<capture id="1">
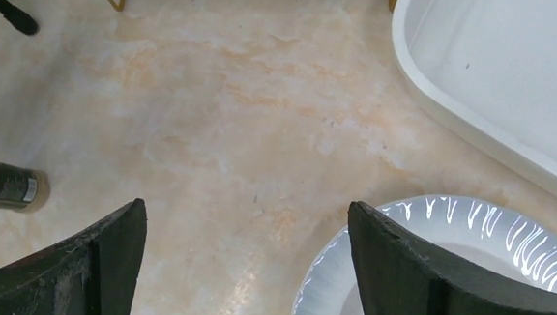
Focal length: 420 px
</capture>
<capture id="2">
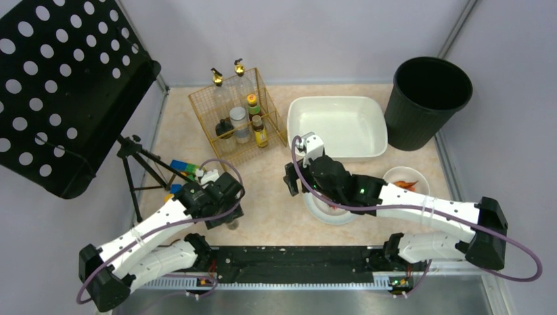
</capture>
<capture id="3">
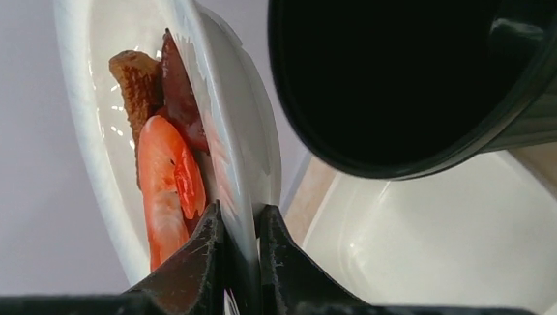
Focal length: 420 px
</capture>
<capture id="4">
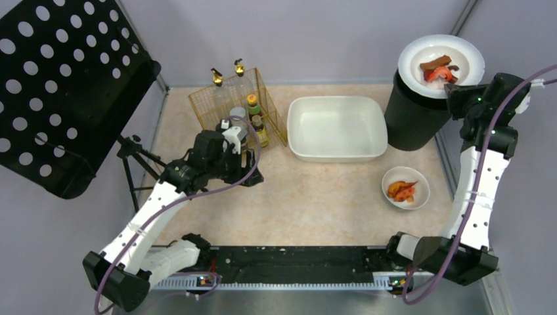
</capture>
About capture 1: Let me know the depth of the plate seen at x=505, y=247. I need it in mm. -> 286
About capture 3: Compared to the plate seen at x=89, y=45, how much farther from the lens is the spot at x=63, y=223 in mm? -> 438
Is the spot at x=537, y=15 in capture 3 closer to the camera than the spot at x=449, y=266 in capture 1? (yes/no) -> No
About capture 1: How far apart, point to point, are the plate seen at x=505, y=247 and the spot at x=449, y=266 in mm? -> 229
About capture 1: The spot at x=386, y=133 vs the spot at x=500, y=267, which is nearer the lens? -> spot at x=500, y=267
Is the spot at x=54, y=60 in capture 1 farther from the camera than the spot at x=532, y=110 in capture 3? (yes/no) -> Yes
